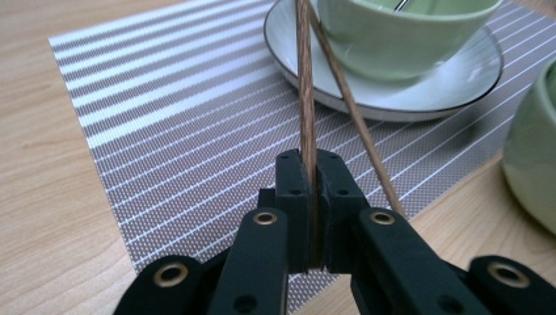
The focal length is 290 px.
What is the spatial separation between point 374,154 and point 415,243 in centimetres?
12.0

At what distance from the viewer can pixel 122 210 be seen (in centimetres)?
16.3

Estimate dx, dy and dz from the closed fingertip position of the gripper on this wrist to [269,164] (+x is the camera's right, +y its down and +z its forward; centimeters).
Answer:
(-1.6, -0.3, 7.1)

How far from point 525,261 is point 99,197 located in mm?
241

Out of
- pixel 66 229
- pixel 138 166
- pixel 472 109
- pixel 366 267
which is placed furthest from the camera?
pixel 472 109

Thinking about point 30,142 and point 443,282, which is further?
point 30,142

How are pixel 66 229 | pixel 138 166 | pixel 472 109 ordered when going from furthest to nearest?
pixel 472 109 > pixel 138 166 > pixel 66 229

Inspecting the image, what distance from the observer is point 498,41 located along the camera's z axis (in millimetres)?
276

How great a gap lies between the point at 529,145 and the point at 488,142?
0.062 metres

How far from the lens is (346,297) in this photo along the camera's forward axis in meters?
0.140

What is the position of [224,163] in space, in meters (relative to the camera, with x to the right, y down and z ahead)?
(-0.035, 0.003, 0.184)

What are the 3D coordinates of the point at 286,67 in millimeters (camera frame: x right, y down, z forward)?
(5, -61, 191)

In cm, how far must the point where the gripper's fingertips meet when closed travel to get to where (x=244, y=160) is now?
7.9

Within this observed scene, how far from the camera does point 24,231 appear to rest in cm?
15.4

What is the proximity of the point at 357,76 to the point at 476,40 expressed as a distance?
103mm

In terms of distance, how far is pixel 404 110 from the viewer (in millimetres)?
170

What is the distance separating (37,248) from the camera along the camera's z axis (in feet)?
0.489

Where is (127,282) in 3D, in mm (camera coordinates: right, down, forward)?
(-75, 62, 141)

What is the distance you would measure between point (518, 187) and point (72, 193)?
25.6cm

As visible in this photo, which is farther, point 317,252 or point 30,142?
point 30,142

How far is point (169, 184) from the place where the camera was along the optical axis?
0.569 feet

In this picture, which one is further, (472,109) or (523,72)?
(523,72)

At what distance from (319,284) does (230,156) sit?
0.308 ft

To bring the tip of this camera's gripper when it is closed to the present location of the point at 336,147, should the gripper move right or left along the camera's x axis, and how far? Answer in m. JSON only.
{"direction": "right", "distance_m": 0.030}

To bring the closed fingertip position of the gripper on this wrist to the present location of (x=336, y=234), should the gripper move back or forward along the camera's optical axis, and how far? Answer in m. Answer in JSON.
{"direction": "back", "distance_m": 0.034}

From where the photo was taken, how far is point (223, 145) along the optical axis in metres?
0.192

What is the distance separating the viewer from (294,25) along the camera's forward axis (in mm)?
255
